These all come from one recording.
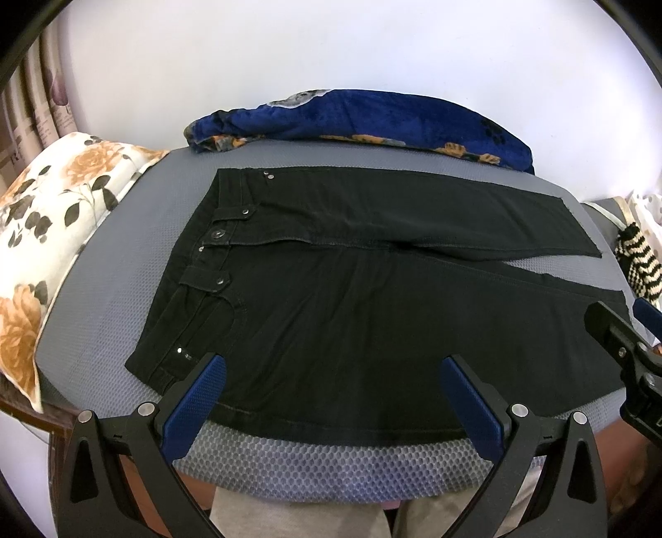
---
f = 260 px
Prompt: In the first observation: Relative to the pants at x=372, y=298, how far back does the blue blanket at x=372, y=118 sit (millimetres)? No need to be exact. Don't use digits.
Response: one hundred forty-one millimetres

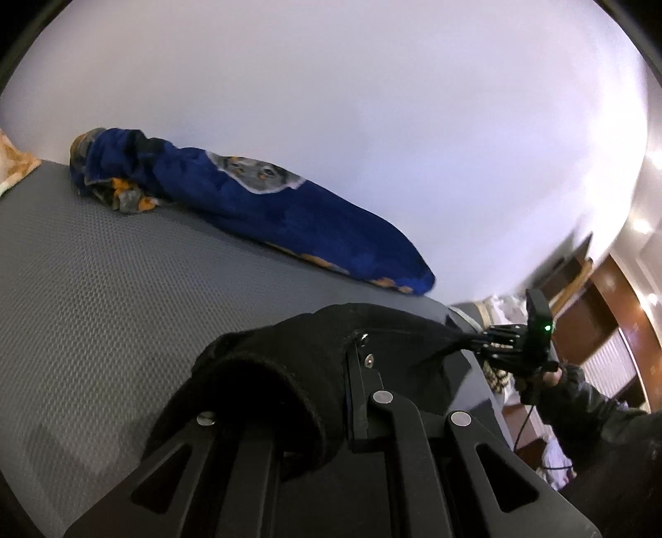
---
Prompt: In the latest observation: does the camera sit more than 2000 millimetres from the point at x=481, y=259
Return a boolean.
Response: false

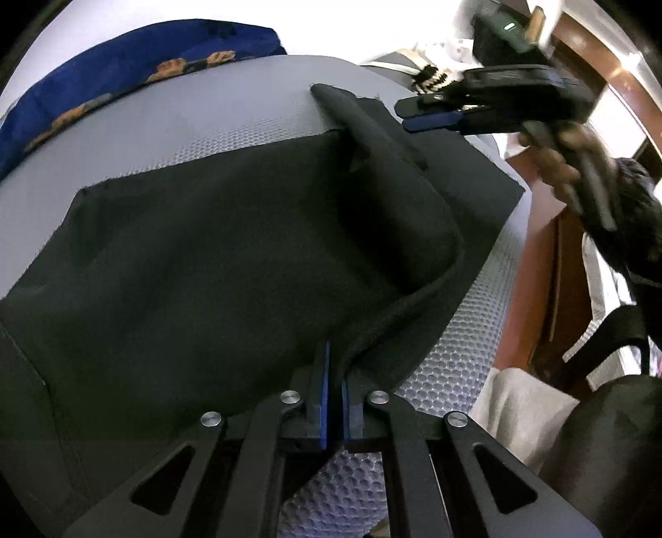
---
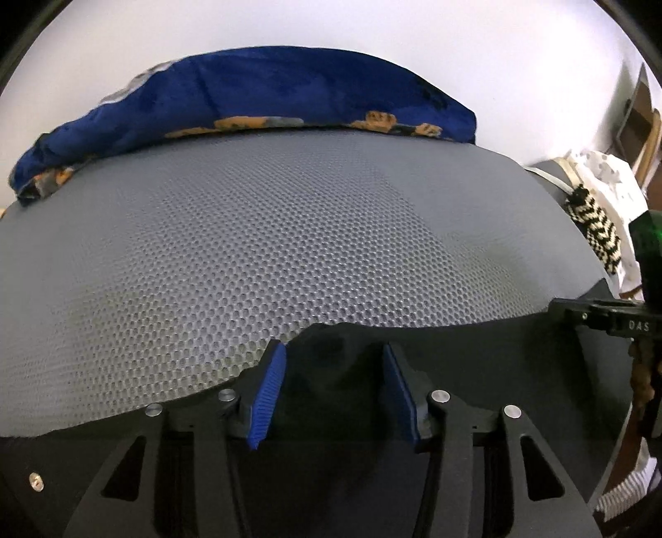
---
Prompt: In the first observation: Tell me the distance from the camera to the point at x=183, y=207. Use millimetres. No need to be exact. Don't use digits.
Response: three hundred sixty-seven millimetres

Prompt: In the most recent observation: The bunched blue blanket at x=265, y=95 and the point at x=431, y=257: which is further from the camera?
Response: the bunched blue blanket at x=265, y=95

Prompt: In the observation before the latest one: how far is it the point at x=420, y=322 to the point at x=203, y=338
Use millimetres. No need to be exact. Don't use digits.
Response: one hundred sixteen millimetres

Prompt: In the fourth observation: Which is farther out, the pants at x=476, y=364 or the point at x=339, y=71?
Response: the point at x=339, y=71

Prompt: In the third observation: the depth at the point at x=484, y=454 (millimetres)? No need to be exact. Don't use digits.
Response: forty-seven millimetres

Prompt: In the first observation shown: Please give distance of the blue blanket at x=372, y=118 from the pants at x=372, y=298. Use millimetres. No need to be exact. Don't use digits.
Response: three hundred thirty-four millimetres

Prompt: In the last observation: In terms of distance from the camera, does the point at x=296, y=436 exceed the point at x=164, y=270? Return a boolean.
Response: false

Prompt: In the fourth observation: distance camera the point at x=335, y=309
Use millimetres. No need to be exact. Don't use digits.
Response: one hundred fifty-four millimetres

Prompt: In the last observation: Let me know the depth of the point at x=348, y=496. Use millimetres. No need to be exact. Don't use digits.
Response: eighty-six millimetres

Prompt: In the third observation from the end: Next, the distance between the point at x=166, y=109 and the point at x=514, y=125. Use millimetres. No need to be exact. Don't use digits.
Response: six hundred ninety-six millimetres

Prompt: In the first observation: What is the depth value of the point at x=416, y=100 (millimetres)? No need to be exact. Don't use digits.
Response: three hundred fifty-four millimetres

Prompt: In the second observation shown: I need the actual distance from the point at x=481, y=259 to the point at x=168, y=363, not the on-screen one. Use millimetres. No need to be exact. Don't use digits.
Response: nine hundred twenty millimetres

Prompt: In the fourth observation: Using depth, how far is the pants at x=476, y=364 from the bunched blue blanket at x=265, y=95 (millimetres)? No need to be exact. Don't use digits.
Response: three hundred twenty-two millimetres

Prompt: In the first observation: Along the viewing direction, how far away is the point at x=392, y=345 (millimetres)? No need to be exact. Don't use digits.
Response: two hundred thirteen millimetres

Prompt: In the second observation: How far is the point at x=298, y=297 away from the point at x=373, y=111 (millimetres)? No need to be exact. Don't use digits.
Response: three hundred seventeen millimetres

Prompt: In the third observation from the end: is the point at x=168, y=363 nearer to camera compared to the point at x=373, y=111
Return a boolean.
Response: true

